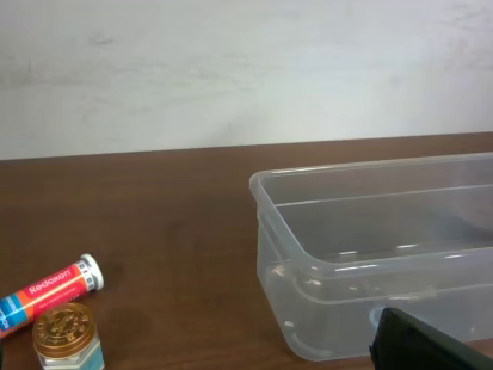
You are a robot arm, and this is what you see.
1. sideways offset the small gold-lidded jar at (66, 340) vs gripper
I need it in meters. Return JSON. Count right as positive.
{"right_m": -0.078}
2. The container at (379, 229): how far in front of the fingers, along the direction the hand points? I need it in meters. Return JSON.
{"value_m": 0.251}
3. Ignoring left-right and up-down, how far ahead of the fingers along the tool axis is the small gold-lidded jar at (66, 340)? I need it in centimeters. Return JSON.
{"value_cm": 10.7}
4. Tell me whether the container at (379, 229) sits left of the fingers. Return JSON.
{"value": false}
